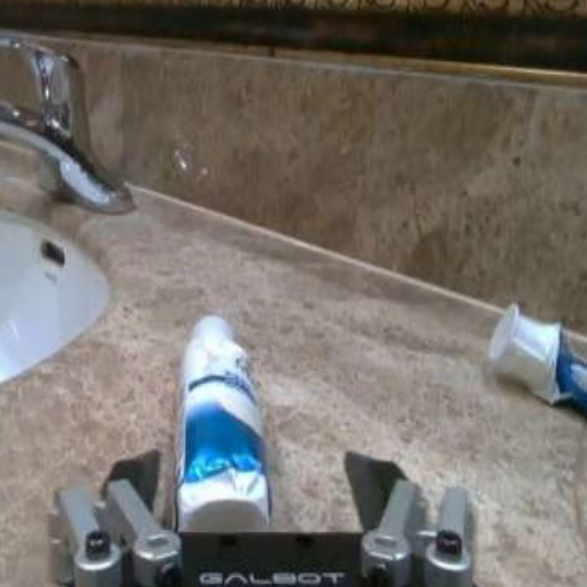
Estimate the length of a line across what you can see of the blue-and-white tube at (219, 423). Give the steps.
True span ≈ 3.3 cm
Opposite edges: (178, 423), (262, 423)
Span in pixels = 262 - 178 = 84 px
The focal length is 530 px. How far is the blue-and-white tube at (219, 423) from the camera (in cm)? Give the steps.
Distance from the camera = focal length * true span / span in pixels = 530 * 3.3 / 84 = 20.8 cm
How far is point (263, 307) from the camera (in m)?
0.376
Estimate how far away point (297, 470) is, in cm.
24.4
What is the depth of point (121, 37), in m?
0.571
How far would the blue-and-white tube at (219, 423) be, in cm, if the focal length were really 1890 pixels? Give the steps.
Distance from the camera = focal length * true span / span in pixels = 1890 * 3.3 / 84 = 74.2 cm
